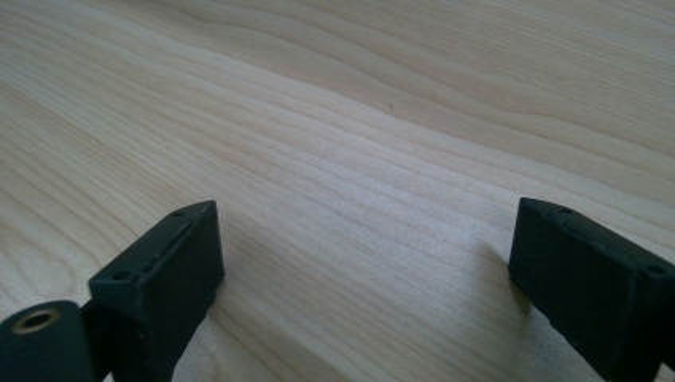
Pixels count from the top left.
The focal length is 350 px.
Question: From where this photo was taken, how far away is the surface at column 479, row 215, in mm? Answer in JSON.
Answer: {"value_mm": 114}

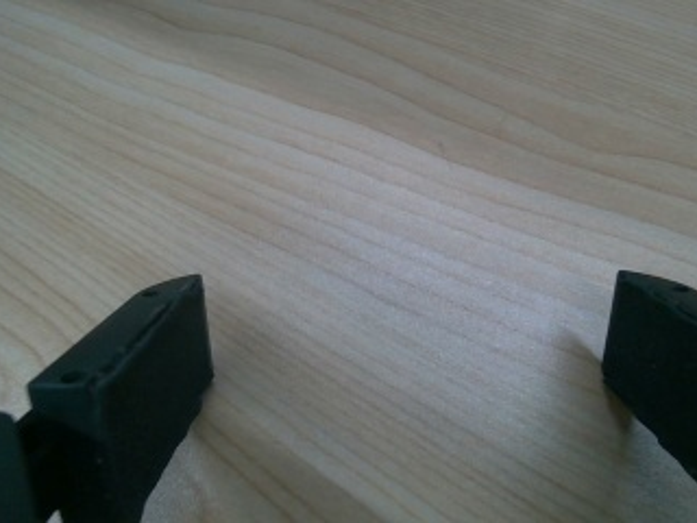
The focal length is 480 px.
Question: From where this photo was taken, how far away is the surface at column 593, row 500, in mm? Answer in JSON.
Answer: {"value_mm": 91}

